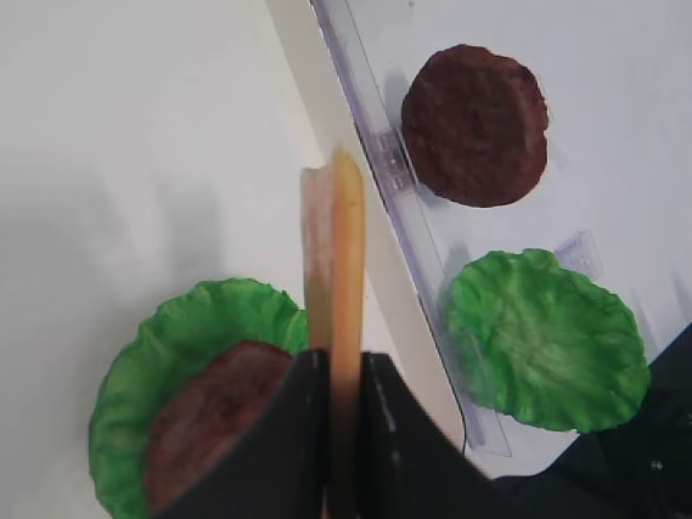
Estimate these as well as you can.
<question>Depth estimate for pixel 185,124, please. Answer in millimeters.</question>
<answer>Approximately 283 millimeters.</answer>
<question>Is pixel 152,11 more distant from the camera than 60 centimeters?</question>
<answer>No.</answer>
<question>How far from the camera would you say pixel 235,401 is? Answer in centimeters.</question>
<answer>Approximately 24 centimeters.</answer>
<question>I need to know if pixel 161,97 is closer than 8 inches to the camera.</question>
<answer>No.</answer>
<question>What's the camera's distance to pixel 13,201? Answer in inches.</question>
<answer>Approximately 9 inches.</answer>
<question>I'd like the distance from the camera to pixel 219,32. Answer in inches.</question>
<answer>Approximately 12 inches.</answer>
